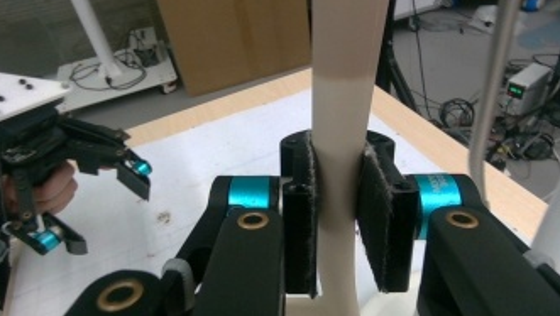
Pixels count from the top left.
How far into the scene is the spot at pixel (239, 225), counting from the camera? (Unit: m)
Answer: around 0.067 m
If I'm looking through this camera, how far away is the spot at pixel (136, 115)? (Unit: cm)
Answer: around 190.3 cm
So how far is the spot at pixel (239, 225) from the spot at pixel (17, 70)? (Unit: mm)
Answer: around 2817 mm
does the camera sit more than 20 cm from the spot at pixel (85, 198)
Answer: yes
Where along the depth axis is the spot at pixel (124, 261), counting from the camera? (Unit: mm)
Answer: around 424 mm
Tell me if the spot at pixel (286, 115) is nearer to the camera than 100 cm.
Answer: yes
